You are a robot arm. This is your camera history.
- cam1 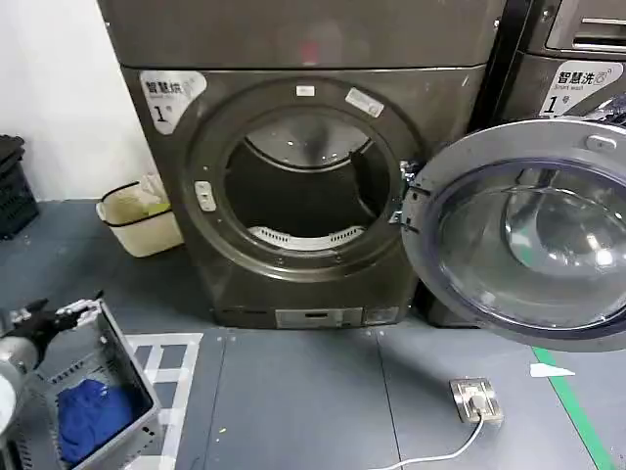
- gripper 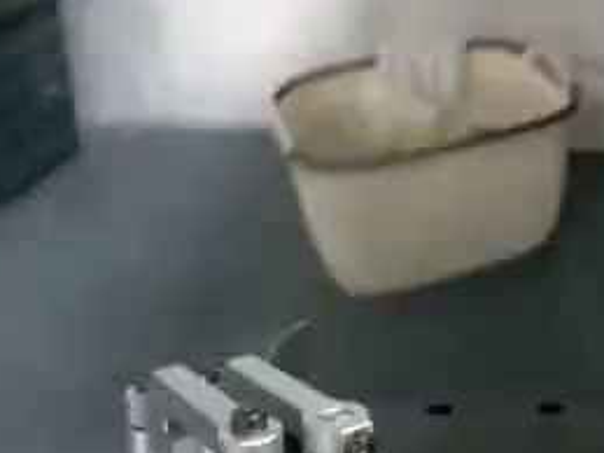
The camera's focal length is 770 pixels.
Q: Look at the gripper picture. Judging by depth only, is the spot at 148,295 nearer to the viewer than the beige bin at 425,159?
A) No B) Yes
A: A
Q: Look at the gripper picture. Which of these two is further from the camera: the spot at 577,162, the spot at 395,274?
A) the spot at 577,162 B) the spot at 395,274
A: A
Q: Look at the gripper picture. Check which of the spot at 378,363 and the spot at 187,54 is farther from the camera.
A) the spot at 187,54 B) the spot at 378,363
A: A
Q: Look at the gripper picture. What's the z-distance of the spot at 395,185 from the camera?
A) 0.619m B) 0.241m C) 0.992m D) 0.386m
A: C
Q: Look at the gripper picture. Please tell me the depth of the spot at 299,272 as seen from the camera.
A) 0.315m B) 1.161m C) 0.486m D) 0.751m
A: B
